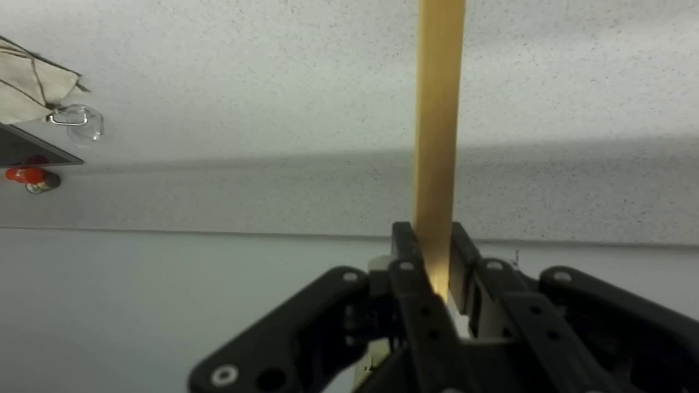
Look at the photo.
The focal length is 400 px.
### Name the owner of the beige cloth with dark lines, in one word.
Unknown

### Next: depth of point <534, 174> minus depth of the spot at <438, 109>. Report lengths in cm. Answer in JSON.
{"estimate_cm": 32.7}

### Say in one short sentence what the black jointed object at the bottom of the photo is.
It is a robotic gripper.

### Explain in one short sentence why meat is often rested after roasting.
Resting helps the meat keep more of its juices when it is cut.

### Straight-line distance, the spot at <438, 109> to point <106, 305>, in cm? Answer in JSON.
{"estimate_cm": 70.4}

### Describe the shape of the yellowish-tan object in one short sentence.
It is long, narrow and straight, like a strip.

